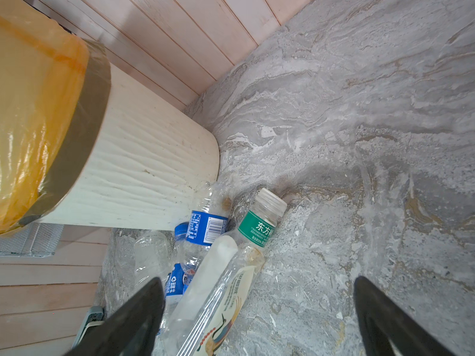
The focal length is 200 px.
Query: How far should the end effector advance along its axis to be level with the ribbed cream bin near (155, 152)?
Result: 0.213 m.
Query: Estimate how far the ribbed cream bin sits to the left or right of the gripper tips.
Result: 0.144 m to the left.
